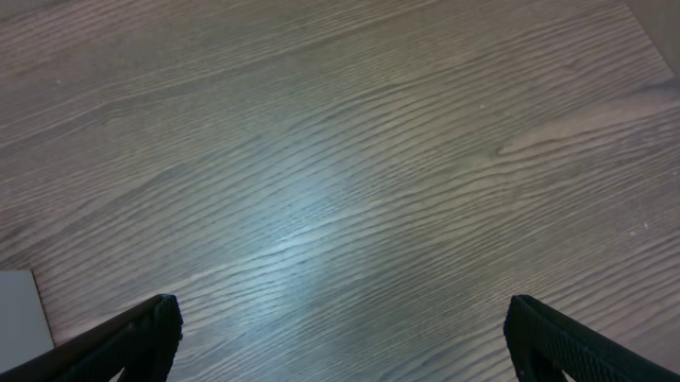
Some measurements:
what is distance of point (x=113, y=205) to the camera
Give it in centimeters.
About 36.9 centimeters.
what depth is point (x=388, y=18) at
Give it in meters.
About 0.427 meters.
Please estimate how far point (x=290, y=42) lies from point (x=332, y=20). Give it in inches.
About 2.3 inches.
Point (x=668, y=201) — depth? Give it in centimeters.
About 39.0 centimeters.
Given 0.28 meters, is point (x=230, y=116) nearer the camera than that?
No.
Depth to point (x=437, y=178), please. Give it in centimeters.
About 38.6 centimeters.
